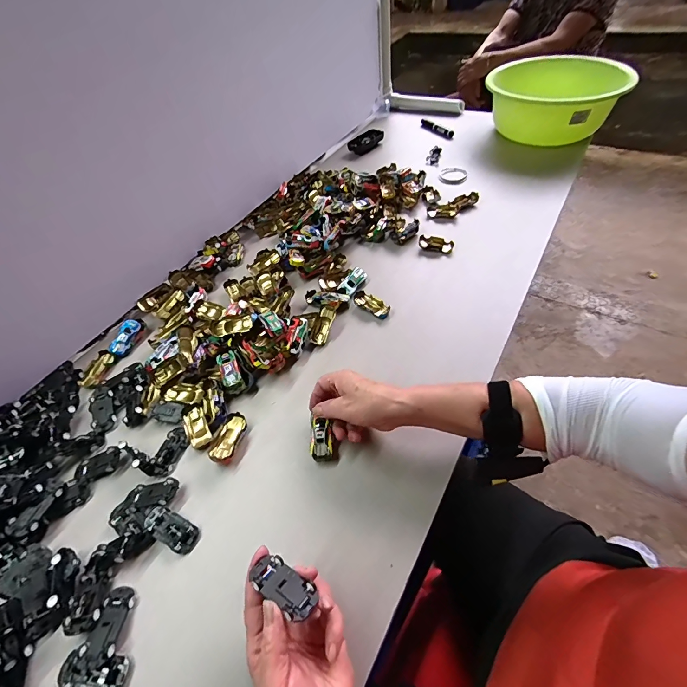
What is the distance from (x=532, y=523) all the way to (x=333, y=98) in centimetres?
108.7

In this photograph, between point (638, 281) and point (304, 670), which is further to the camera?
point (638, 281)

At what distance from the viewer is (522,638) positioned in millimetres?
332

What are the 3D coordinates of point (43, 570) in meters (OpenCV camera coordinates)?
(-0.310, 0.235, 0.375)

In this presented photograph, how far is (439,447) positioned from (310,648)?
22.9 cm

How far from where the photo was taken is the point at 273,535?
406 millimetres

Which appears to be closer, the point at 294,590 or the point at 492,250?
the point at 294,590

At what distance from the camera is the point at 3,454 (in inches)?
17.45

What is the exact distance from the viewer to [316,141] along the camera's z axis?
3.435ft

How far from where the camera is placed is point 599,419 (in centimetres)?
33.1

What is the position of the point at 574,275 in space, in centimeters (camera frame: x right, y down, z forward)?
(106.6, -31.5, 166.5)

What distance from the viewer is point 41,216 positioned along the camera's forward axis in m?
0.688

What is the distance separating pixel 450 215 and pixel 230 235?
0.448 meters

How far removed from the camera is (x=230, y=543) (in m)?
0.404

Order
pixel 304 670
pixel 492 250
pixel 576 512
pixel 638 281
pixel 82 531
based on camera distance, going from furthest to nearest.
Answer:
pixel 638 281 > pixel 576 512 > pixel 492 250 > pixel 82 531 > pixel 304 670

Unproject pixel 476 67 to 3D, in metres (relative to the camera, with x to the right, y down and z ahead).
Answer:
(0.448, -0.933, 1.222)

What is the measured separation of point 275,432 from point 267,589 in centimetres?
19.6

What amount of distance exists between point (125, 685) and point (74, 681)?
47mm

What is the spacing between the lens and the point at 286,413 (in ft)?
1.599

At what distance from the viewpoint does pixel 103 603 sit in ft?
1.197

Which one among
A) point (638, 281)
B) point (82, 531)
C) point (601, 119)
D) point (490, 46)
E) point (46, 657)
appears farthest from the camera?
point (638, 281)

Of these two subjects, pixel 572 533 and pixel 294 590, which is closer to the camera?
pixel 294 590

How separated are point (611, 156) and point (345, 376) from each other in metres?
2.655
